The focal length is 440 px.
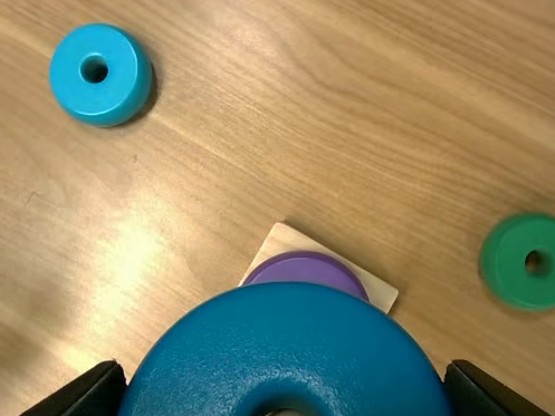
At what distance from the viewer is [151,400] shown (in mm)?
74

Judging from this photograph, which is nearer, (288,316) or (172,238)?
(288,316)

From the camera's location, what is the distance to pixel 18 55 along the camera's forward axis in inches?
11.55

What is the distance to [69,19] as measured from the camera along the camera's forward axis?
0.293 meters

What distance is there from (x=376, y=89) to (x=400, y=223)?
0.086 metres

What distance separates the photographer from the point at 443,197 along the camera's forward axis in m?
0.271

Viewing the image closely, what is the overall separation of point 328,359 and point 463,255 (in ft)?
0.722

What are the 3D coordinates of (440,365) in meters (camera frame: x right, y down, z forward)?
(0.102, 0.099, 0.265)

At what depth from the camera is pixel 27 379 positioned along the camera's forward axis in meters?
0.281

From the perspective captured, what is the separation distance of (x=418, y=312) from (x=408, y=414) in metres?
0.208

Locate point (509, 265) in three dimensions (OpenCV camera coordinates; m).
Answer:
(0.135, 0.034, 0.247)

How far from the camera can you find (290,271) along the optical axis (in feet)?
0.770

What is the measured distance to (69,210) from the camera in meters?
0.286

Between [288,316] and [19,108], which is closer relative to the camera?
[288,316]

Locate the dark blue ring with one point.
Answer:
[190,405]

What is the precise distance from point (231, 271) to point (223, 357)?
7.93 inches

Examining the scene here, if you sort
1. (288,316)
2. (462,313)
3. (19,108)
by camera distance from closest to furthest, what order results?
1. (288,316)
2. (462,313)
3. (19,108)

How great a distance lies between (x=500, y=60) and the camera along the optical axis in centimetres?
27.3
